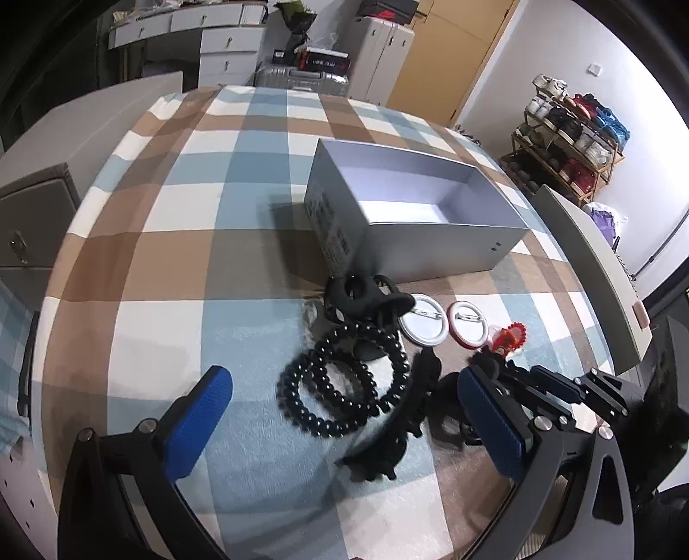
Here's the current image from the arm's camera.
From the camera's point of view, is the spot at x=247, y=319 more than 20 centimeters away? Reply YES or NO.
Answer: NO.
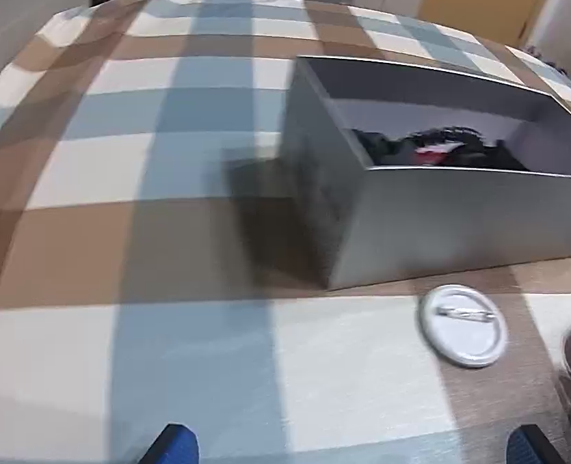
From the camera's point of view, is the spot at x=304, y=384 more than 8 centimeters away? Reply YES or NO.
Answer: YES.
